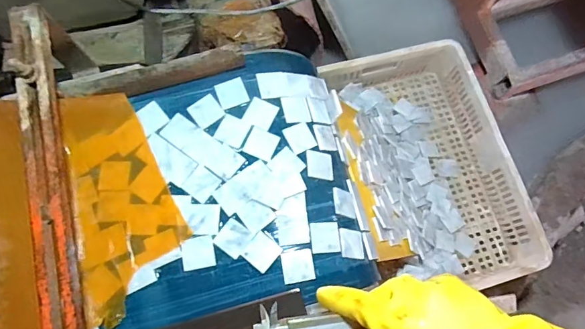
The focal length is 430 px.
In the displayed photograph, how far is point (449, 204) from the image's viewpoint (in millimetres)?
968

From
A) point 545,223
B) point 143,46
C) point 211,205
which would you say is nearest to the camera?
point 211,205

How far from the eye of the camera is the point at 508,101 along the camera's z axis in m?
1.202

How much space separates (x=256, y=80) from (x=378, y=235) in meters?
0.343

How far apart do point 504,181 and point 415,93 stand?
29.8cm

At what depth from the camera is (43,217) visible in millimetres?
550

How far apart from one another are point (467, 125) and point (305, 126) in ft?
1.672

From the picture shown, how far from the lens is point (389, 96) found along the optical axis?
1038mm

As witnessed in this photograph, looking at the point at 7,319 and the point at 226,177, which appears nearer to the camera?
the point at 7,319

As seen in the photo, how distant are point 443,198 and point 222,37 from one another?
1.973 feet

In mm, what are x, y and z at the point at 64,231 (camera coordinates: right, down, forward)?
(-282, 83, 549)

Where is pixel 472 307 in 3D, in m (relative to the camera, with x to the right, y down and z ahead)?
(0.137, 0.109, 0.316)

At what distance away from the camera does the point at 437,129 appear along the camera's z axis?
102.9 cm

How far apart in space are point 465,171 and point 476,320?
74.9cm

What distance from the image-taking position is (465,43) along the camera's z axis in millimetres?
1302

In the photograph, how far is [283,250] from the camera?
24.93 inches

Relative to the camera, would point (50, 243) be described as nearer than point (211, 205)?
Yes

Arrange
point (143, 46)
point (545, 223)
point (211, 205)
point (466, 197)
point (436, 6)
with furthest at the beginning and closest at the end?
point (436, 6) > point (545, 223) > point (466, 197) > point (143, 46) > point (211, 205)

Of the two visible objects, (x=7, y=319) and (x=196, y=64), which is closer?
(x=7, y=319)

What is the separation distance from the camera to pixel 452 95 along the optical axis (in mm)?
1033

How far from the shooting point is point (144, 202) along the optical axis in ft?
2.119

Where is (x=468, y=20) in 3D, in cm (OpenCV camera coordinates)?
(51.9, -42.4, 122.2)

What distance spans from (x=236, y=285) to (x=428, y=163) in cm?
58.1
